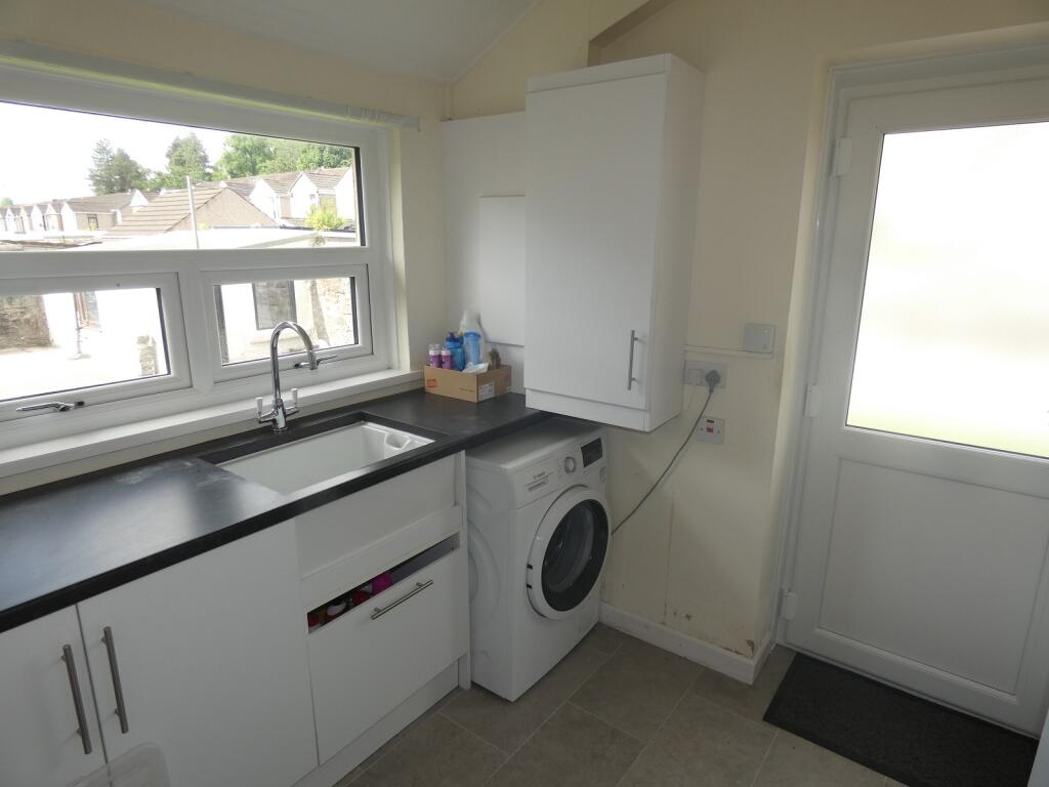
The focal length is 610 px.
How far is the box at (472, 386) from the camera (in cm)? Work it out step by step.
Endpoints: (424, 385), (510, 383)
True size ≈ 36.1 cm
Size in the image = √((510 - 424)² + (385 - 383)²) = 86 px
Distance from the camera = focal length · true size / size in the image = 610 · 36.1 / 86 = 256.1 cm
